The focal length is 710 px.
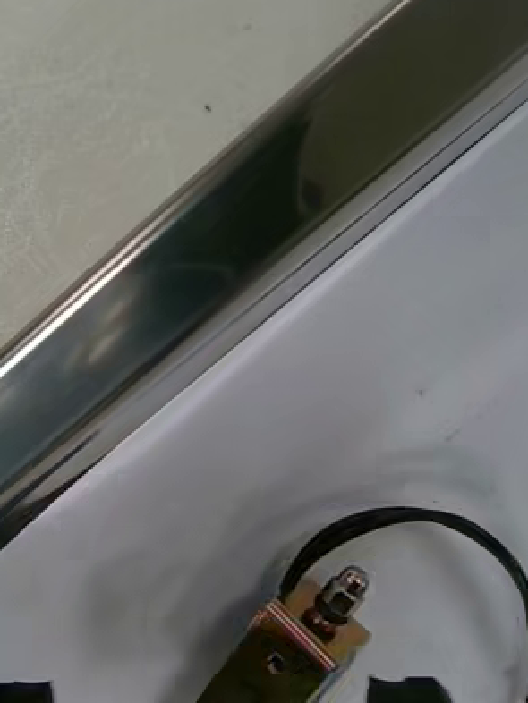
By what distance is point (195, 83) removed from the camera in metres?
0.099

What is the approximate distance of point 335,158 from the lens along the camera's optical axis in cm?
7.4

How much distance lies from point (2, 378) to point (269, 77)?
0.056 meters

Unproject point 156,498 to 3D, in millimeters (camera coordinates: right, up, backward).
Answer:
(-17, -24, -112)

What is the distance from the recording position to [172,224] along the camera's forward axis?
2.97 inches

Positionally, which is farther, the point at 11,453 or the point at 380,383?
the point at 380,383

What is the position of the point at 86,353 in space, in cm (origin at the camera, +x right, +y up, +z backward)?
(-2.0, 0.0, -7.8)

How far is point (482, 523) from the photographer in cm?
11.8

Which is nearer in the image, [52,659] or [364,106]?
[364,106]

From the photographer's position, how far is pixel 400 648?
0.124 m

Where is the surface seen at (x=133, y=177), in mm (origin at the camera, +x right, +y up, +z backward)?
(-19, 25, -102)

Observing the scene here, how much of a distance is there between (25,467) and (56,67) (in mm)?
56

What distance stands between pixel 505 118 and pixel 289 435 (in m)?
0.056

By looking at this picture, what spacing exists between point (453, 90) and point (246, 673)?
0.283ft

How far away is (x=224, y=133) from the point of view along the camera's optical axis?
3.98 inches

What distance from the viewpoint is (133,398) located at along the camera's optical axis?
8.1 cm

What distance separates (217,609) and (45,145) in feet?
0.261

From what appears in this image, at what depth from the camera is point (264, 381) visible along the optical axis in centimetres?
10.9

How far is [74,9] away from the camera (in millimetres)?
96

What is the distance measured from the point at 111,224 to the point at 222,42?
0.098ft
